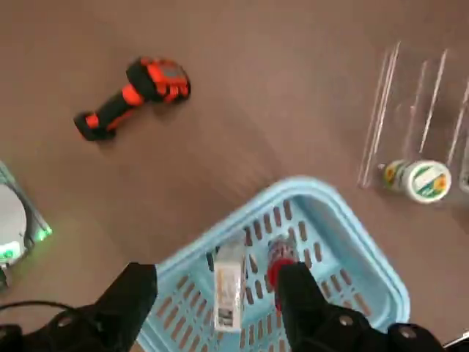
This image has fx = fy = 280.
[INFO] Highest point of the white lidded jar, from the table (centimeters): 11.4
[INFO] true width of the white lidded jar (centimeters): 5.3
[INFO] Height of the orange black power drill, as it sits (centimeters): 9.3
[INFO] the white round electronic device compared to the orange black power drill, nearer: orange black power drill
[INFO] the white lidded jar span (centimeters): 9.7
